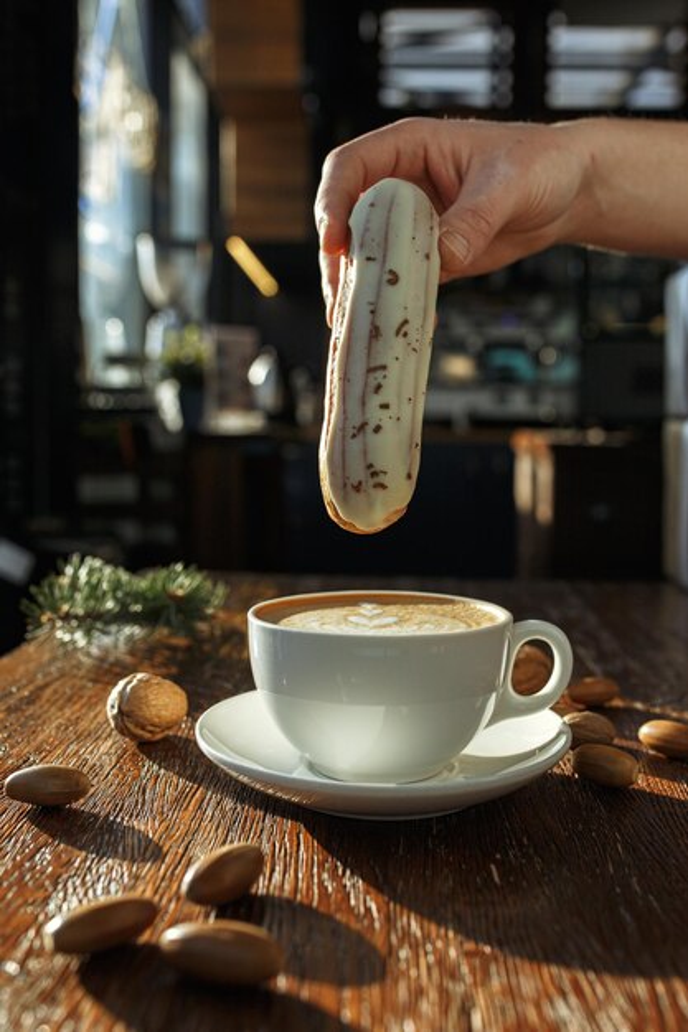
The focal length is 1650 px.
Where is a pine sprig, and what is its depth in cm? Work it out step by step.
Location: (119, 600)
Edges: (22, 605), (225, 594)
Size in pixels = sqrt((225 - 22)**2 + (605 - 594)**2) = 203 px
Physical size ~ 11.9 cm
Depth = focal length * physical size / size in pixels = 1650 * 11.9 / 203 = 96.7 cm
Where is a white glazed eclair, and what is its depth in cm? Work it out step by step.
Location: (380, 356)
Edges: (360, 531), (400, 182)
Size in pixels = sqrt((400 - 360)**2 + (531 - 182)**2) = 351 px
Physical size ~ 14.3 cm
Depth = focal length * physical size / size in pixels = 1650 * 14.3 / 351 = 67.2 cm
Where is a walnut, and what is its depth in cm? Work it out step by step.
Location: (146, 708)
Edges: (108, 708), (187, 706)
Size in pixels = sqrt((187 - 108)**2 + (708 - 706)**2) = 79 px
Physical size ~ 3.5 cm
Depth = focal length * physical size / size in pixels = 1650 * 3.5 / 79 = 73.1 cm
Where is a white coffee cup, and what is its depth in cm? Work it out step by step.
Location: (391, 676)
Edges: (256, 680), (570, 673)
Size in pixels = sqrt((570 - 256)**2 + (680 - 673)**2) = 314 px
Physical size ~ 12.3 cm
Depth = focal length * physical size / size in pixels = 1650 * 12.3 / 314 = 64.6 cm
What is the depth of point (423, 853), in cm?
60.6
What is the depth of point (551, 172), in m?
0.989
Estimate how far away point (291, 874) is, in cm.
58.5
